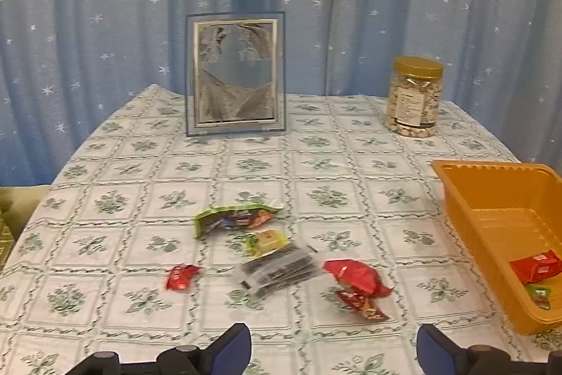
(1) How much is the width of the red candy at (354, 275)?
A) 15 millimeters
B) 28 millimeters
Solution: B
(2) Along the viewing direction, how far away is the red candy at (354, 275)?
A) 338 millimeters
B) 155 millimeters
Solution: A
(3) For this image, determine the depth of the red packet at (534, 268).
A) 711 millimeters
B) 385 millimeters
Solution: B
